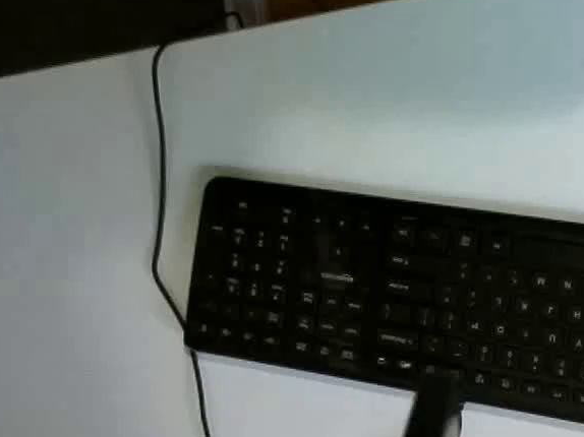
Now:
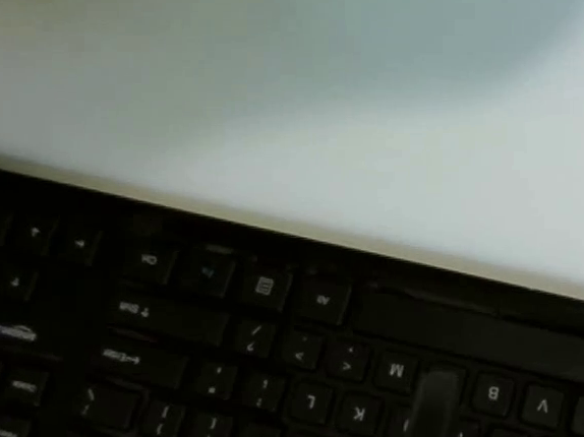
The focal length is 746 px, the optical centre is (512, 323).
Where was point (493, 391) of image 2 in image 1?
out of view
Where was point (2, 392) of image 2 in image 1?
[344, 309]
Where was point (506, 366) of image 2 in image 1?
out of view
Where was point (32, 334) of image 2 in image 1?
[351, 278]
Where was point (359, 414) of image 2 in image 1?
[524, 306]
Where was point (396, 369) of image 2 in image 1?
[541, 280]
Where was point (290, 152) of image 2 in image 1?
[466, 159]
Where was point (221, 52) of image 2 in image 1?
[418, 102]
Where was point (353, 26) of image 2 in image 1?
[492, 75]
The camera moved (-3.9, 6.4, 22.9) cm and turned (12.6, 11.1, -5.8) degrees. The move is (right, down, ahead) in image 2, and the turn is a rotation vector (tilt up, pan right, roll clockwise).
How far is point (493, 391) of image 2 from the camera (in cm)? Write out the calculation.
Match in image 1: out of view, so can't triangulate
Depth by eye ≈ 27.9 cm
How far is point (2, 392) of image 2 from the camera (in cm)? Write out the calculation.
Match in image 1: (344, 309)
Lens distortion: small
Without the rotation = (344, 309) rotated by (-12.6, -11.1, 5.8) degrees = (172, 454)
Parallax in x = 172 − 2 = 170 px
Pixels from centre = 172 − 512 = -340 px
Depth = (focal length × move right − pixels from centre × move ahead) / parallax = (746 × (-3.9) − (-340) × 22.9) / 170 = (-2909.4 − (-7786)) / 170 = 4876.6 / 170 = 28.7 cm
